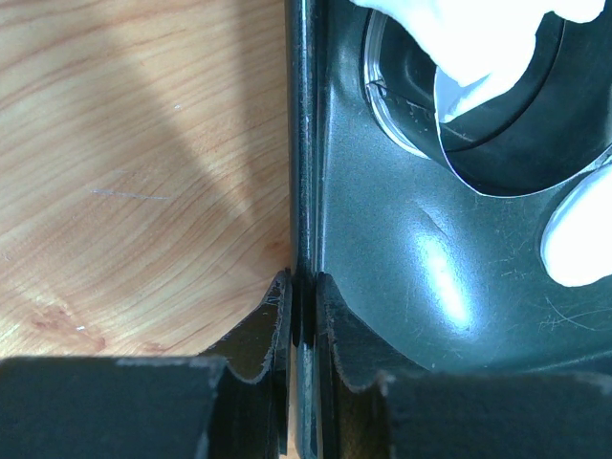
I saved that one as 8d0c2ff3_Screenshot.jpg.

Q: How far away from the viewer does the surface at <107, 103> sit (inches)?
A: 4.3 inches.
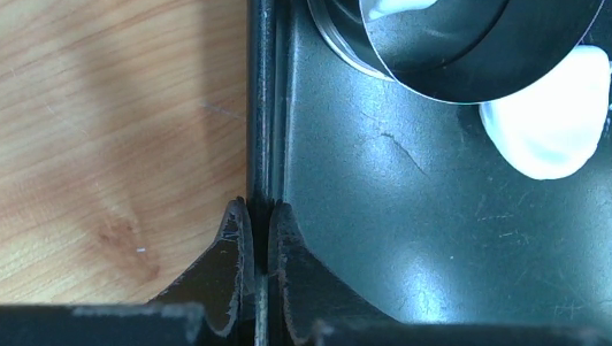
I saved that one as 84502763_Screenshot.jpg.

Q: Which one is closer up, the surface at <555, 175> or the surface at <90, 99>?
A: The surface at <90, 99>.
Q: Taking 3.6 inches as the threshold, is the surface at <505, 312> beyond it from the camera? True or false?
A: True.
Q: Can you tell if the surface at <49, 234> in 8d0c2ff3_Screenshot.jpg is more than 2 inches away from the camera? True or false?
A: True.
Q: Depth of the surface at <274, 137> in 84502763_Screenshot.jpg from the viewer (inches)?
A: 5.8 inches.
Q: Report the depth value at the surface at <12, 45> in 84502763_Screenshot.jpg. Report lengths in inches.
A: 5.0 inches.
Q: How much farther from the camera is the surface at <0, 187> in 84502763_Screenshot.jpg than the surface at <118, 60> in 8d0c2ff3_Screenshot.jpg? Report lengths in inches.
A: 1.4 inches.
